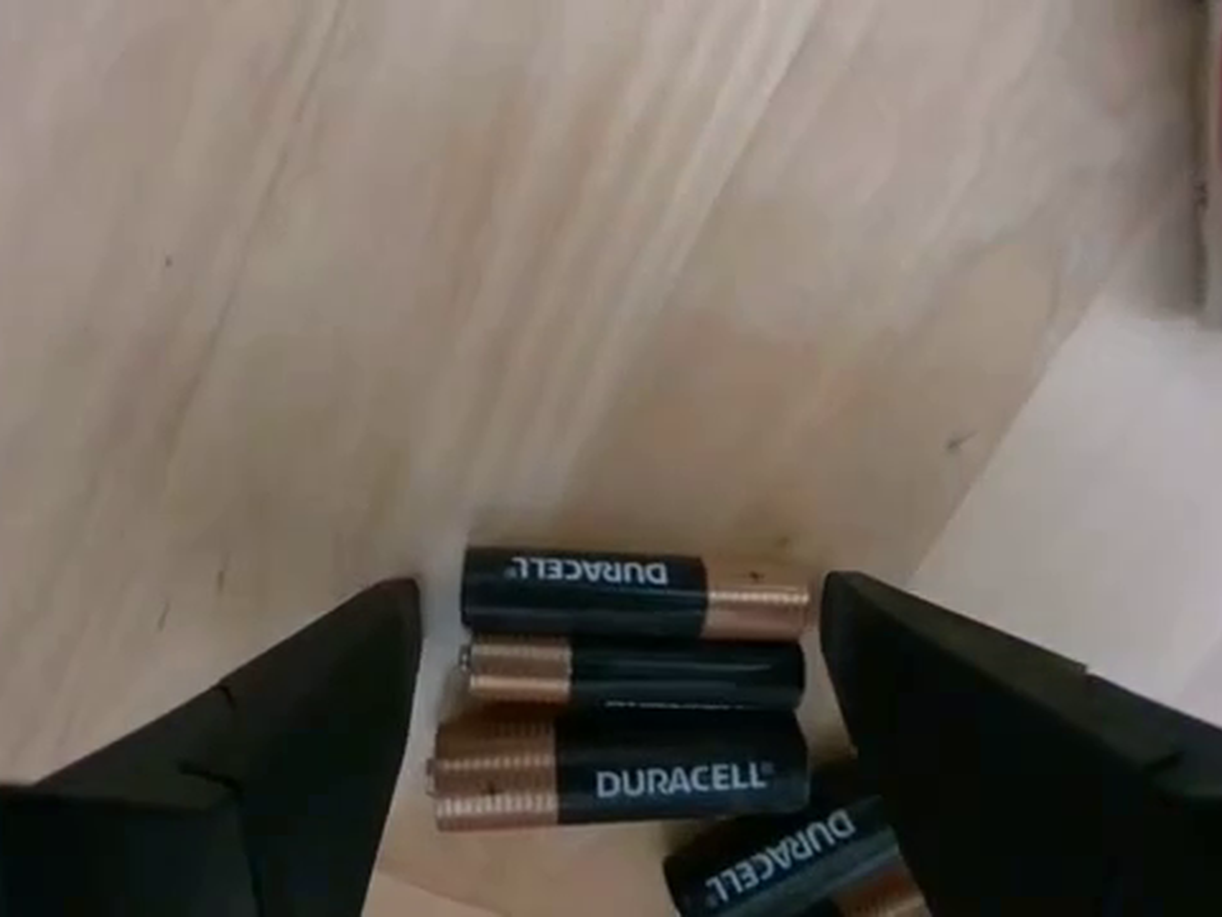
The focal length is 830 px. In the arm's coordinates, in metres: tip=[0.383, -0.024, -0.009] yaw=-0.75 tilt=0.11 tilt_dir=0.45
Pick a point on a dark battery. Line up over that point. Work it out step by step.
Dark battery: pixel (535, 589)
Spot straight below the gripper: (613, 604)
Offset right in the picture ≈ -0.010 m
Offset up in the picture ≈ 0.007 m
Picture right, in the arm's axes = (cos(yaw), sin(yaw)) = (cos(-0.75), sin(-0.75)) = (0.732, -0.682)
Picture up, in the arm's axes = (-sin(yaw), cos(yaw)) = (0.682, 0.732)
Move = offset right * picture right + offset up * picture up = -0.010 * (0.732, -0.682) + 0.007 * (0.682, 0.732) = (-0.003, 0.012) m
New position = tip + move = (0.383, -0.024) + (-0.003, 0.012) = (0.380, -0.012) m
Length of the move = sqrt((-0.003)^2 + 0.012^2) = 0.012 m
Lined up already (within 0.02 m)? 0.012 < 0.02, so yes
